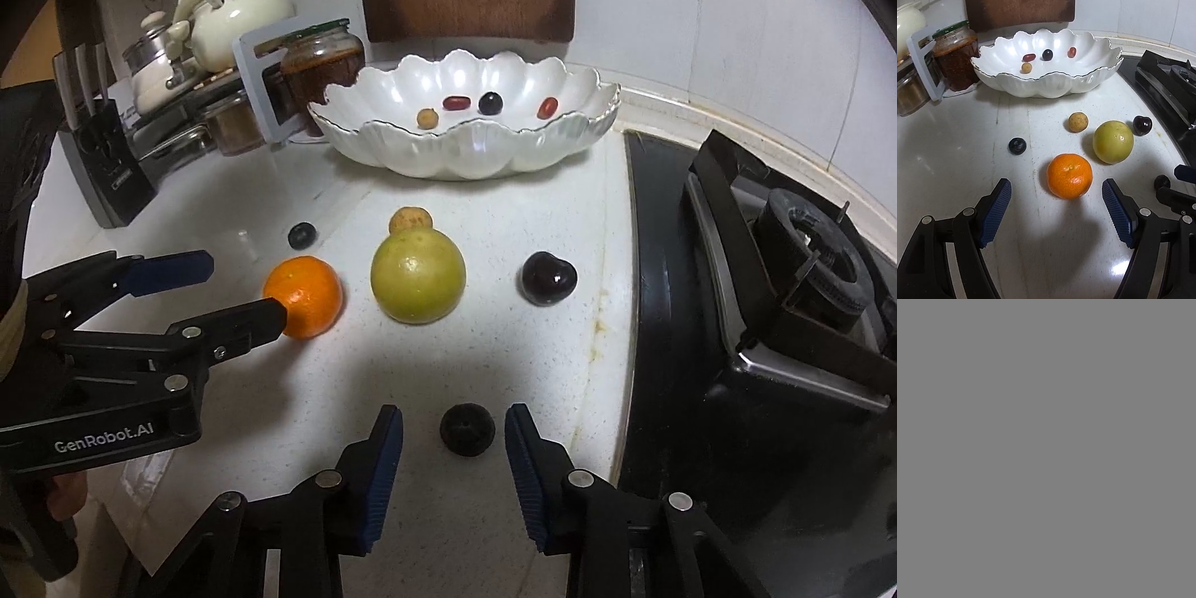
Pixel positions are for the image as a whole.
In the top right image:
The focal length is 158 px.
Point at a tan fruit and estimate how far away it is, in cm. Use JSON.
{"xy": [1078, 122], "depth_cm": 19.5}
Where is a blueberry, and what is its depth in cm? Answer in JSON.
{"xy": [1017, 146], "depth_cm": 18.4}
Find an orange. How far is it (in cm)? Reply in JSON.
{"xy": [1069, 179], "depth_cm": 13.4}
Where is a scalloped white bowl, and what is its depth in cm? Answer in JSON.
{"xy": [1048, 85], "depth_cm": 19.1}
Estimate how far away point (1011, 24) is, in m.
0.303
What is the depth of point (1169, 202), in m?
0.111
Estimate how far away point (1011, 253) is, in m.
0.118
